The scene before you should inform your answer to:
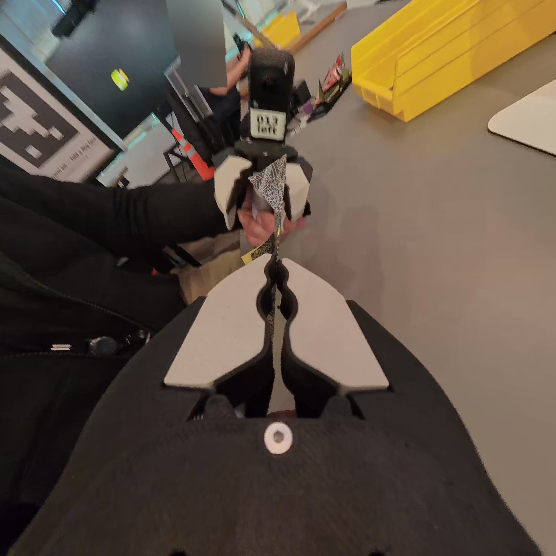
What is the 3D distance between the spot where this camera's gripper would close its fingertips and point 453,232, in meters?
0.225

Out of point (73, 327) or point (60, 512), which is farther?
point (73, 327)

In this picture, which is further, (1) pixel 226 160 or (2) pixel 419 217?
(2) pixel 419 217

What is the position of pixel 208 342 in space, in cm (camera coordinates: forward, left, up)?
(7.5, 2.2, -2.1)

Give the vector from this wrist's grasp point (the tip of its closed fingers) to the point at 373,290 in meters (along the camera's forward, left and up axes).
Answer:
(0.123, -0.108, -0.025)

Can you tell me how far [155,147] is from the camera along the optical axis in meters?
4.240

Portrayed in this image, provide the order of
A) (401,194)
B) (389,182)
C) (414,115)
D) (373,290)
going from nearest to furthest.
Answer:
(373,290), (401,194), (389,182), (414,115)

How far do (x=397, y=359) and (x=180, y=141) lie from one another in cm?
326.4

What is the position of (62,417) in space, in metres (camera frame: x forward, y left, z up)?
(0.234, 0.217, -0.140)

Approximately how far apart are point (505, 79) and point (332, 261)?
14.75 inches

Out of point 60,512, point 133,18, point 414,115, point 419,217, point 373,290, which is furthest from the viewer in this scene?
point 133,18

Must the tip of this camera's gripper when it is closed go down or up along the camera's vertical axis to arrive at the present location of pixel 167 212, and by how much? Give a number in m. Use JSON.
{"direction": "up", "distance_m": 0.101}

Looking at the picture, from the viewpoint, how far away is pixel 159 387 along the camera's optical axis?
62mm

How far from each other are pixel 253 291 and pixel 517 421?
201 millimetres

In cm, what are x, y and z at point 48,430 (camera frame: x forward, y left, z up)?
(22.6, 22.2, -14.8)

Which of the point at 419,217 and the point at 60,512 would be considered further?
the point at 419,217

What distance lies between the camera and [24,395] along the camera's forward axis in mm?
223

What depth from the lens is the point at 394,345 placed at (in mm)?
75

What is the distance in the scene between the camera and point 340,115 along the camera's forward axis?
0.589m

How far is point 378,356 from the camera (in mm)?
71

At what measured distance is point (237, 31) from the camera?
10.903 feet

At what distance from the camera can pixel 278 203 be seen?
138 millimetres

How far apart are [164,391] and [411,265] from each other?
269 mm

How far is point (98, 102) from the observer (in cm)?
295.5

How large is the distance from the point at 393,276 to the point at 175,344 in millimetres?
250

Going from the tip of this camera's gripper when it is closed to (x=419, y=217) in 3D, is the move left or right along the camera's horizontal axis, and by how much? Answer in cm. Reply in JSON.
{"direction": "right", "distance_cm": 17.5}

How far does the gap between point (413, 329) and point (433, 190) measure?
19.3 cm
